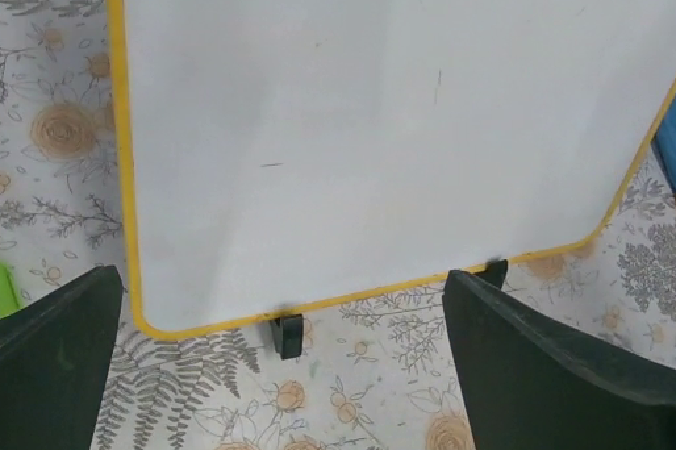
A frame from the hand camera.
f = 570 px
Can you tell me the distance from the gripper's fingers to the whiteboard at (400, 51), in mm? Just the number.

157

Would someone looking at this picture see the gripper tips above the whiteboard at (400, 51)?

no

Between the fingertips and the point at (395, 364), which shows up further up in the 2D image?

the fingertips

